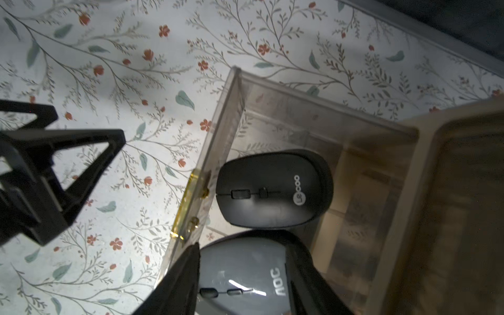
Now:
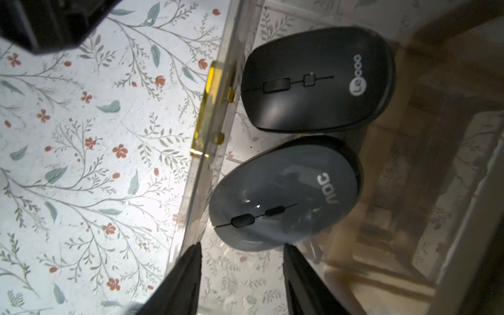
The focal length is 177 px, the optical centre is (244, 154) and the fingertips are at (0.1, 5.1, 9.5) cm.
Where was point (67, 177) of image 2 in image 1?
[71, 273]
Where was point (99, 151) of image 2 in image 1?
[98, 246]
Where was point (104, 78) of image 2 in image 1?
[103, 184]
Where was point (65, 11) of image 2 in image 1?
[61, 211]
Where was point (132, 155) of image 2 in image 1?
[126, 246]
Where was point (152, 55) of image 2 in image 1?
[141, 161]
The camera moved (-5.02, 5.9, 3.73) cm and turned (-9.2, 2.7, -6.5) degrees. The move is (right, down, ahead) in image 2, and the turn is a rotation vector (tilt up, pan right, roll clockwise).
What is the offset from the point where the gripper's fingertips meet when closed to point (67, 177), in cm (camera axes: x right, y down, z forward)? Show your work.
Same point in image 1: (71, 273)
Lens distortion: small, but non-square pixels can throw off triangulation
Depth ≈ 21.5 cm
Right of the camera ≈ -21.5 cm
Down from the camera ≈ 2.6 cm
Offset = (right, down, depth) - fingertips = (-21.5, 2.6, 21.5) - (0.1, 5.1, 9.5) = (-21.6, -2.5, 12.0) cm
Between the fingers? no
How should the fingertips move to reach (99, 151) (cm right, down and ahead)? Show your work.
Same point in image 1: (98, 246)
Lens distortion: small, but non-square pixels can throw off triangulation
Depth ≈ 21.3 cm
Right of the camera = (x - centre x) · depth / focal length = (99 - 244) · 21.3 / 177 = -17.4 cm
Down from the camera = (y - centre y) · depth / focal length = (151 - 154) · 21.3 / 177 = -0.4 cm
Offset = (right, down, depth) - fingertips = (-17.4, -0.4, 21.3) - (0.1, 5.1, 9.5) = (-17.5, -5.5, 11.8) cm
Between the fingers? no
